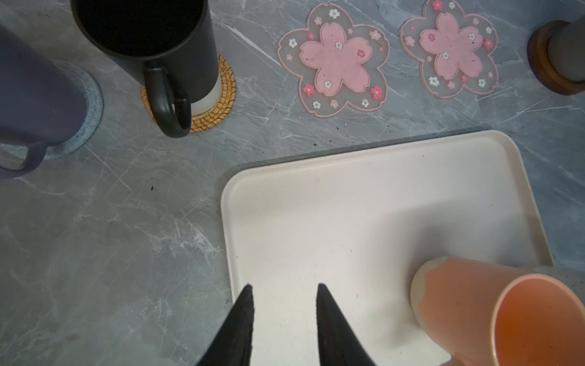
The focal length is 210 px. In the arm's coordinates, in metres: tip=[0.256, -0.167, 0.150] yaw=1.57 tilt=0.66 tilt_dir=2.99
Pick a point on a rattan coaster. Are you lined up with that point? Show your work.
Rattan coaster: at (209, 120)
Spot straight below the gripper: (269, 253)
Error right in the image: about -0.071 m
Error up in the image: about 0.140 m
Image right, in the arm's axes = (cos(yaw), sin(yaw)) = (cos(1.57), sin(1.57)) = (0.001, 1.000)
Image up, in the arm's axes = (-sin(yaw), cos(yaw)) = (-1.000, 0.001)
Move = error right * image right + error up * image up = -0.071 * (0.001, 1.000) + 0.140 * (-1.000, 0.001) = (-0.140, -0.071) m
New position = tip + move = (0.256, -0.167) + (-0.140, -0.071) = (0.116, -0.238) m
Distance to move = sqrt((-0.140)^2 + (-0.071)^2) = 0.157 m
Lined up (within 0.02 m)? 0.157 >= 0.02, so no
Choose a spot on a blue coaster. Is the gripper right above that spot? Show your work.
Blue coaster: at (90, 120)
Spot straight below the gripper: (269, 253)
Error right in the image: about -0.198 m
Error up in the image: about 0.135 m
Image right, in the arm's axes = (cos(yaw), sin(yaw)) = (cos(1.57), sin(1.57)) = (0.001, 1.000)
Image up, in the arm's axes = (-sin(yaw), cos(yaw)) = (-1.000, 0.001)
Move = error right * image right + error up * image up = -0.198 * (0.001, 1.000) + 0.135 * (-1.000, 0.001) = (-0.135, -0.198) m
New position = tip + move = (0.256, -0.167) + (-0.135, -0.198) = (0.121, -0.365) m
Distance to move = sqrt((-0.135)^2 + (-0.198)^2) = 0.240 m
Lined up (within 0.02 m)? 0.240 >= 0.02, so no
